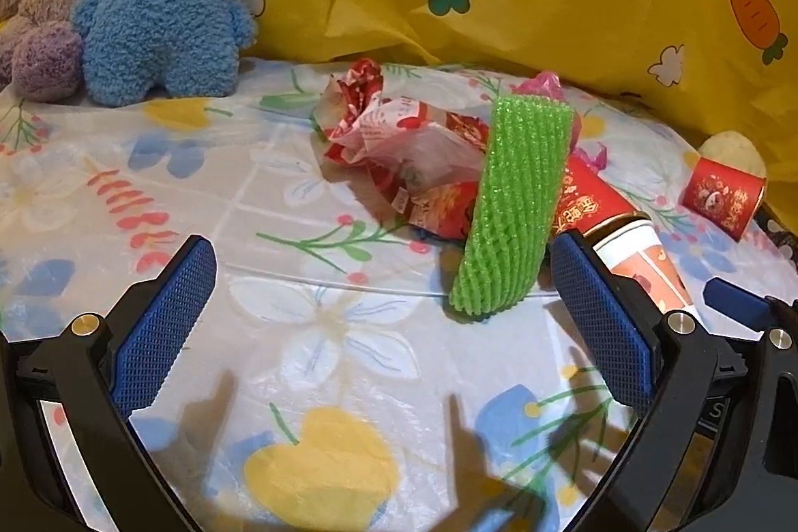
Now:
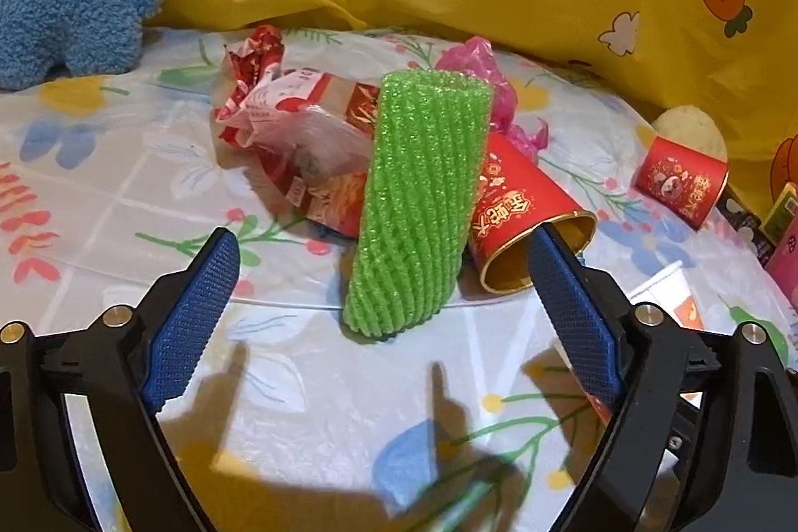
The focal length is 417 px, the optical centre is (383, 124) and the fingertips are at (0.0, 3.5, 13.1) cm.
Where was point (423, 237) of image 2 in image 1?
[523, 223]
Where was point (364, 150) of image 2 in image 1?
[468, 161]
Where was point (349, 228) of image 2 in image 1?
[447, 230]
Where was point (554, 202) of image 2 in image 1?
[618, 206]
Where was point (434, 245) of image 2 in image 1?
[530, 232]
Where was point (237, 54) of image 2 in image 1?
[344, 82]
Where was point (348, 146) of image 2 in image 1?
[453, 159]
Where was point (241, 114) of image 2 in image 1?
[354, 133]
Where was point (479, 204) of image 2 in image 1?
[557, 207]
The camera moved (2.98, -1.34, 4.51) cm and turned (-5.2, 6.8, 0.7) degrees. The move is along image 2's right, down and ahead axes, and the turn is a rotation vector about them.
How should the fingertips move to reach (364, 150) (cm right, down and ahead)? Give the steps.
Match in image 1: (468, 161)
Lens distortion: small
With the camera's turn undone = (468, 161) rotated by (5.2, -6.8, -0.7) degrees = (417, 122)
Parallax in x = 417 - 364 = 53 px
Pixels from centre = 417 - 383 = 34 px
Depth = (focal length * move right - pixels from centre * move ahead) / parallax = (417 * 2.98 - 34 * 4.51) / 53 = (1242.66 - 153.34) / 53 = 1089.32 / 53 = 20.6 cm
Right of the camera = (x - centre x) * depth / focal length = (364 - 383) * 20.6 / 417 = -0.9 cm
Down from the camera = (y - centre y) * depth / focal length = (150 - 124) * 20.6 / 417 = 1.3 cm
From the fingertips = (right, down, depth) - fingertips = (-0.9, 1.3, 20.6) - (0.0, 3.5, 13.1) = (-0.9, -2.2, 7.5) cm
If I closed now, would that point be between the fingertips? no
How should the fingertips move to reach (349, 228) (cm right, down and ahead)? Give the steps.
Match in image 1: (447, 230)
Lens distortion: too large to triangulate
Depth by eye: about 23.1 cm
Right of the camera = (x - centre x) * depth / focal length = (349 - 383) * 23.1 / 417 = -1.9 cm
Down from the camera = (y - centre y) * depth / focal length = (228 - 124) * 23.1 / 417 = 5.8 cm
From the fingertips = (right, down, depth) - fingertips = (-1.9, 5.8, 23.1) - (0.0, 3.5, 13.1) = (-1.9, 2.3, 10.0) cm
If I closed now, would that point be between the fingertips? no
